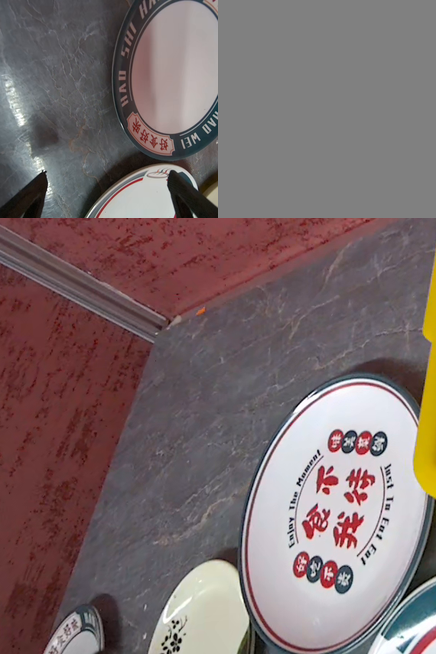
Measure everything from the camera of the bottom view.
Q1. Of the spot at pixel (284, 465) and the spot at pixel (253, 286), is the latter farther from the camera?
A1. Yep.

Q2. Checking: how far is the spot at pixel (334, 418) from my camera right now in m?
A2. 0.426

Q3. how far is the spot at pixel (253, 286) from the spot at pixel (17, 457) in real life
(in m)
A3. 0.411

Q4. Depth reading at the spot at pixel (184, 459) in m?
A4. 0.654

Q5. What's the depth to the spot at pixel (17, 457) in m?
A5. 0.840

